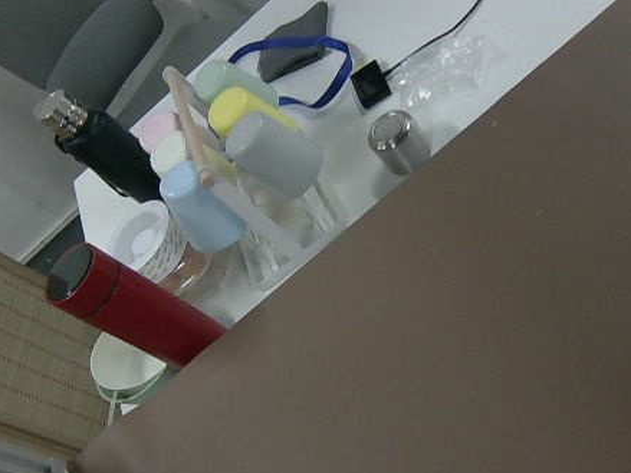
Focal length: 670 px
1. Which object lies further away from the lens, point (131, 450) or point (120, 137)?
point (120, 137)
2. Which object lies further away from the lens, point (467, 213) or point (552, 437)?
point (467, 213)
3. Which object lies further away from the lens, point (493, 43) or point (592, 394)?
point (493, 43)
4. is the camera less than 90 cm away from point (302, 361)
Yes
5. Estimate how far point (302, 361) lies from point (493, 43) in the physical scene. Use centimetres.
45.9
